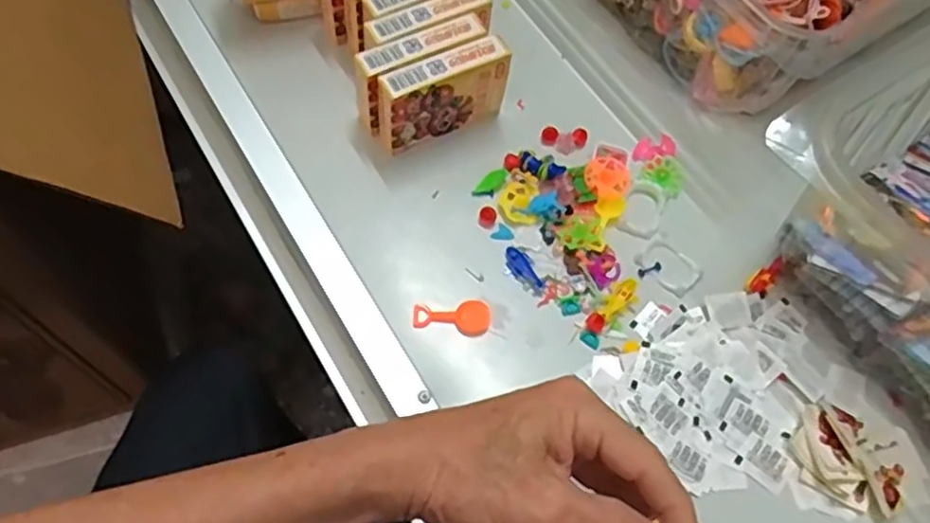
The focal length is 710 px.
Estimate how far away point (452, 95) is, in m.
0.480
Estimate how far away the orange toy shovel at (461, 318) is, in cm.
45.2
